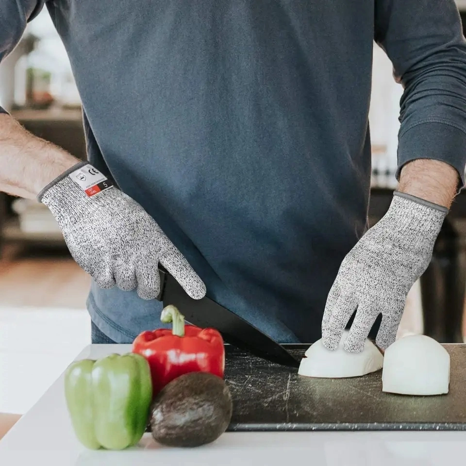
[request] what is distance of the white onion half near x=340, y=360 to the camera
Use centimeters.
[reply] ~116.0 cm
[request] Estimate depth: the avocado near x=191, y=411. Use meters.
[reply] ~0.957 m
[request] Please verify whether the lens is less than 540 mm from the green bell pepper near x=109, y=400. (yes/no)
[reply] no
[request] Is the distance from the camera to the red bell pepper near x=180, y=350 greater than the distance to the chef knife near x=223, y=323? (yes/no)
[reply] no
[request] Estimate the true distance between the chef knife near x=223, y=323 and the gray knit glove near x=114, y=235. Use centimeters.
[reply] ~17.7 cm
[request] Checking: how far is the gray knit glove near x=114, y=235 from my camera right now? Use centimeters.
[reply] ~117.5 cm
